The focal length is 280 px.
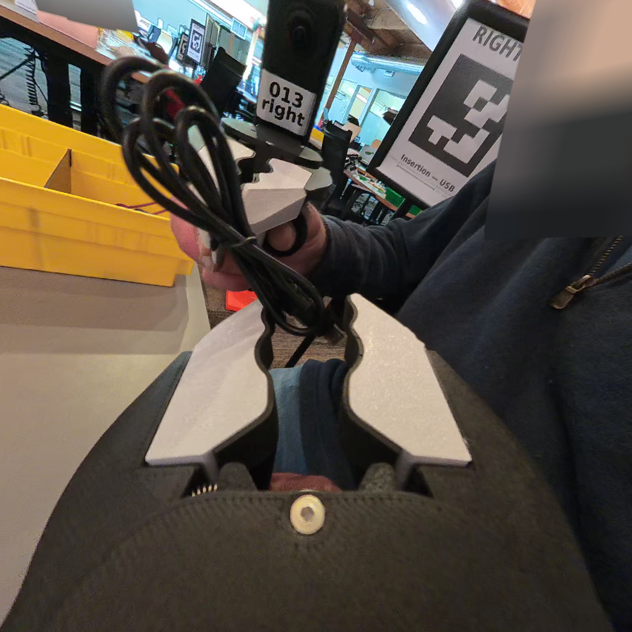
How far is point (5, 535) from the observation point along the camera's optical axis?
156mm

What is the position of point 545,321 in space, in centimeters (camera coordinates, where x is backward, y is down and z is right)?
(-22.8, 0.5, 18.2)

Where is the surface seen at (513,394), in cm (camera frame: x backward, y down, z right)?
(-21.5, 6.0, 14.9)

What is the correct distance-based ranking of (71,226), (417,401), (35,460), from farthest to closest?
(71,226), (35,460), (417,401)

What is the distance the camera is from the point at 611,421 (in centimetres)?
17.2

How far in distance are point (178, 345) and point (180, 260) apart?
0.114 metres

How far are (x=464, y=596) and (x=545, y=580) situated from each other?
16 mm

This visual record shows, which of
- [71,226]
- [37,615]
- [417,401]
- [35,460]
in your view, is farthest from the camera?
[71,226]

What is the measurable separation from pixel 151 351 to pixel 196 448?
0.897ft

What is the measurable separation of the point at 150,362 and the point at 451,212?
1.317 feet

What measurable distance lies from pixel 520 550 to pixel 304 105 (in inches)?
9.81

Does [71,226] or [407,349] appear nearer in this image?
[407,349]

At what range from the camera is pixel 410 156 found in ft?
2.020

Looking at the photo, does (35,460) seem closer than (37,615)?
No

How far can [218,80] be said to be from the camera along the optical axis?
6.379 ft

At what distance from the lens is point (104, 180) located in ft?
1.385

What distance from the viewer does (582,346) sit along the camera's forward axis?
0.200 metres

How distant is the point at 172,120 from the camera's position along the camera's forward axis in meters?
1.954

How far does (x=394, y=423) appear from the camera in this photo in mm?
69

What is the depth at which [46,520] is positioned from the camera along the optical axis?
6.59 inches

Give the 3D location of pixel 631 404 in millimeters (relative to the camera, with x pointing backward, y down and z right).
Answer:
(-169, 53, 186)

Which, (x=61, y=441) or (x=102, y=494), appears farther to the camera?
(x=61, y=441)

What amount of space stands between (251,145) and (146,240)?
20.8cm
